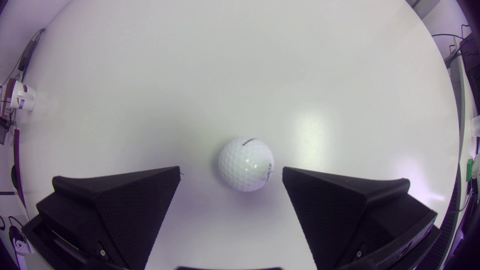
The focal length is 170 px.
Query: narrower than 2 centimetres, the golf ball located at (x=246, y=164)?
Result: no
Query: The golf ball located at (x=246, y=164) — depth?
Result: 11.4 centimetres
